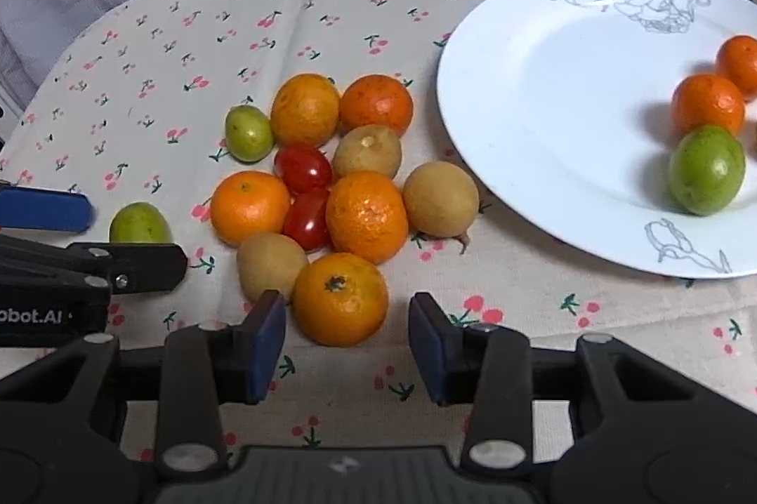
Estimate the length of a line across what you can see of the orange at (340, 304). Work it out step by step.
Physical span ≈ 3.1 cm
Edges: (340, 253), (340, 346)
Span in the image = 346 - 253 = 93 px
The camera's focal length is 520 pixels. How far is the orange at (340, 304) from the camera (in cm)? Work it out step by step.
Depth = focal length × physical span / span in the image = 520 × 3.1 / 93 = 17.3 cm
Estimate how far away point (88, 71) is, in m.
0.369
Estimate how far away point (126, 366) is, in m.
0.086
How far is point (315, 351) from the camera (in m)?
0.176
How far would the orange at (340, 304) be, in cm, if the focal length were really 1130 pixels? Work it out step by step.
Depth = focal length × physical span / span in the image = 1130 × 3.1 / 93 = 37.7 cm
